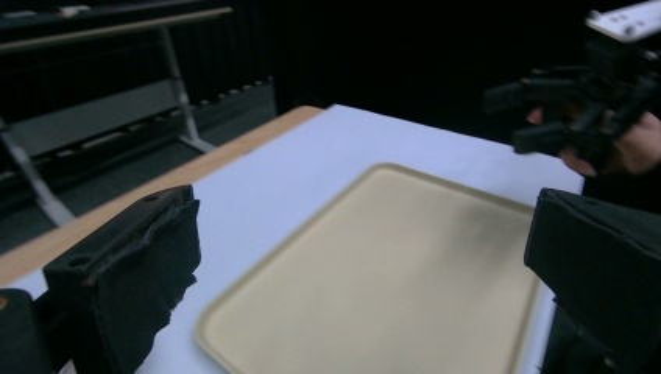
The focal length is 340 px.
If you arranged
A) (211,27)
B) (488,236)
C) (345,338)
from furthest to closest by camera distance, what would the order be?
(211,27)
(488,236)
(345,338)

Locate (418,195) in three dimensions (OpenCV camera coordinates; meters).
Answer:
(0.129, 0.012, 0.497)

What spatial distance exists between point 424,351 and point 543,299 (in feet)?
0.454

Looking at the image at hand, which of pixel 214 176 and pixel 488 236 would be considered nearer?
pixel 488 236

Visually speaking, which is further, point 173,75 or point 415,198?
point 173,75

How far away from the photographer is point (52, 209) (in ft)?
4.728

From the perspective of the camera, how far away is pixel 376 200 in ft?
1.608

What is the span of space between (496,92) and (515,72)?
0.580 metres

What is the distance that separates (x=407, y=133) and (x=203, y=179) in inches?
15.35

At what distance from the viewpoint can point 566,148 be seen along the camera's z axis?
0.357 m

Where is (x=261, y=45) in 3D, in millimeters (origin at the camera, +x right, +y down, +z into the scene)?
(-531, -1081, 2577)

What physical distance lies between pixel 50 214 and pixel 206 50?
1362mm

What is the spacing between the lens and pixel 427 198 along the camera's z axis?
1.606 ft

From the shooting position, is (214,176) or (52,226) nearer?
(214,176)

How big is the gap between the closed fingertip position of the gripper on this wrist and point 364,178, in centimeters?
41.8

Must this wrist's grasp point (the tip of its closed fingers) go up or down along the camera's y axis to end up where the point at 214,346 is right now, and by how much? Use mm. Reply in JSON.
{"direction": "down", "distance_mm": 140}

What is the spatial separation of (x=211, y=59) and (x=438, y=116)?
5.947ft

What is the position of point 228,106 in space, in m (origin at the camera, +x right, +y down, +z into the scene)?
(-0.737, -0.582, 2.437)

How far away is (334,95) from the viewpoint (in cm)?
139.5

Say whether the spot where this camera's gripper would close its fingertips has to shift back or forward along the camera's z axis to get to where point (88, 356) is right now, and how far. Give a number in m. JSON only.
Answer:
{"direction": "back", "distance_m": 0.054}

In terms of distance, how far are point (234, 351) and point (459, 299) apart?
8.88 inches

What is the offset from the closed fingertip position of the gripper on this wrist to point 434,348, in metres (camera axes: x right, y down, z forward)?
(0.084, 0.138, 0.191)

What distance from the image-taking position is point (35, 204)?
5.039ft

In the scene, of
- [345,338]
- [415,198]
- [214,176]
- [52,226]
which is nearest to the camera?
[345,338]

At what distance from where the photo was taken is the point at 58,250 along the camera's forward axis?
17.67 inches

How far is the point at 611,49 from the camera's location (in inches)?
11.91

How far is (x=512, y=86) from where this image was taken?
364mm
